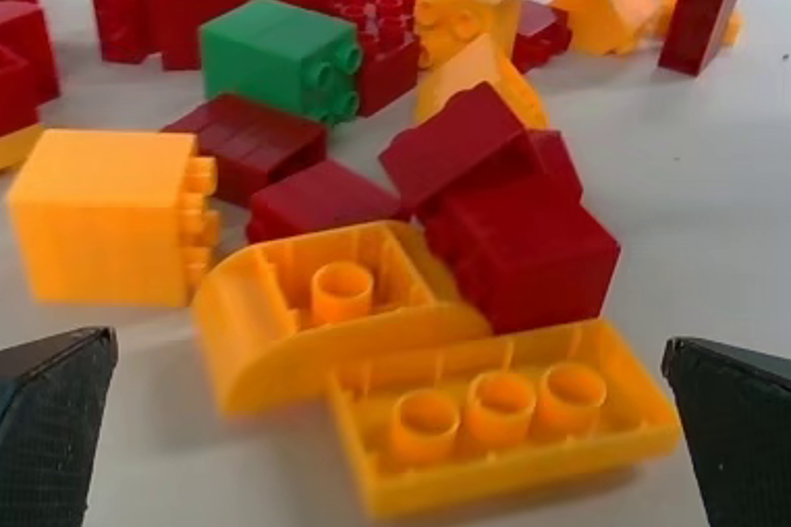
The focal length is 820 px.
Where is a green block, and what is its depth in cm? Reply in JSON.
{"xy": [273, 52], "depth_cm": 23.6}
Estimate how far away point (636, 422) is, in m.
0.155
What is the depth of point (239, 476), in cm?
15.7
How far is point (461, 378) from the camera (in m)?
0.164
